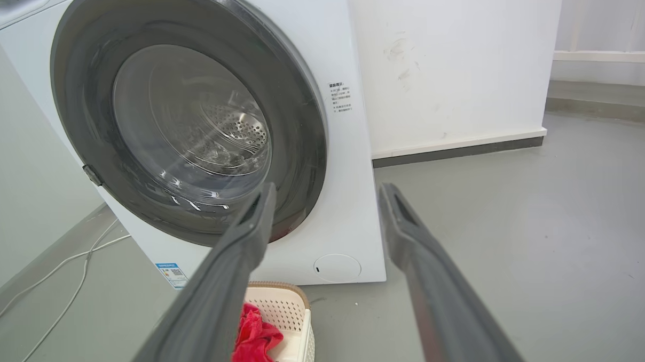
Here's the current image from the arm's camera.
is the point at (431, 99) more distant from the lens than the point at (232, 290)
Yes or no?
yes
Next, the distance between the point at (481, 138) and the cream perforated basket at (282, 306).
953 millimeters
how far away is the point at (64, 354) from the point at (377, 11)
1379 millimeters
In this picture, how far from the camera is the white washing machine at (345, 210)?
538 millimeters
